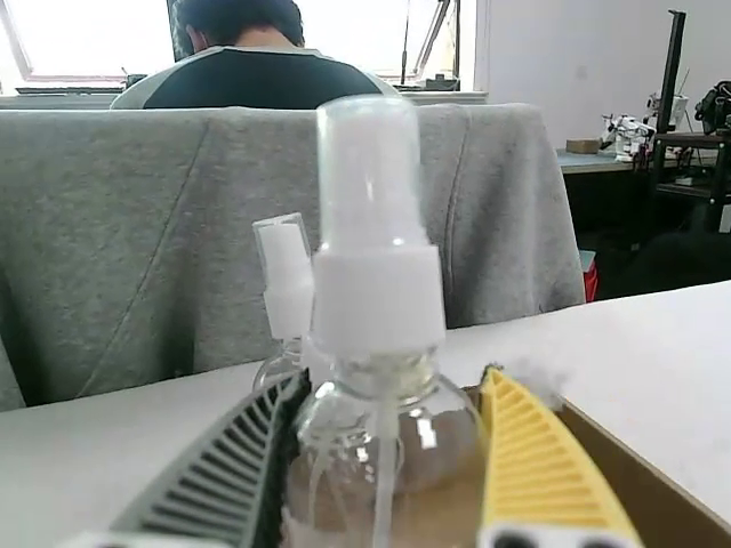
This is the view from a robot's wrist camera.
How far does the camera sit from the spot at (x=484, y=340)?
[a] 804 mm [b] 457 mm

b

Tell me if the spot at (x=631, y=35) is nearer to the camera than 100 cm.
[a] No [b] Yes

a

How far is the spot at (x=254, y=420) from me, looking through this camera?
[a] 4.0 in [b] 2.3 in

a

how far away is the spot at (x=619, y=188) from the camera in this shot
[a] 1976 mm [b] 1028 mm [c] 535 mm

a

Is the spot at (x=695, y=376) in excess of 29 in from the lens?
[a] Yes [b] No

b

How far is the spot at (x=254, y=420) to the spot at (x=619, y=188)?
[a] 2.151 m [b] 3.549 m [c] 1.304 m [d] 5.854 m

a

